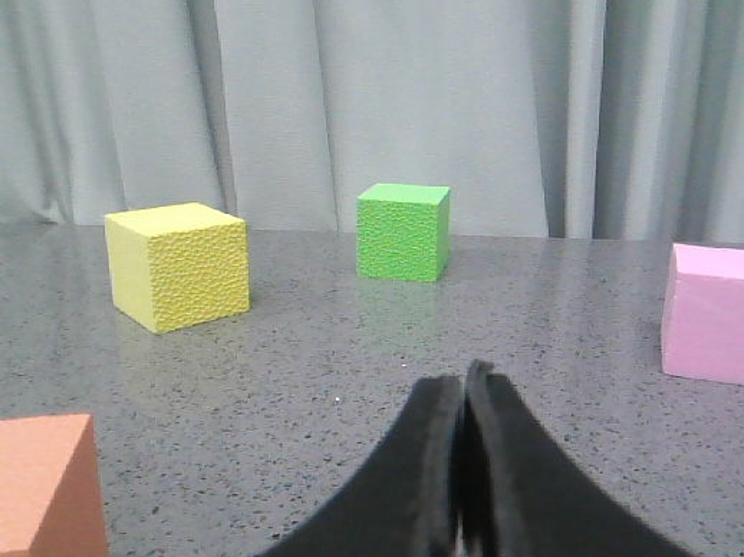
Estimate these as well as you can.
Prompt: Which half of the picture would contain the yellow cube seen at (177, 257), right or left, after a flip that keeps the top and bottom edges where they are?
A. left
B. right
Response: B

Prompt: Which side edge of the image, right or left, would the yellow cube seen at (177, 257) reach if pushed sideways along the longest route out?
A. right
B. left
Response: A

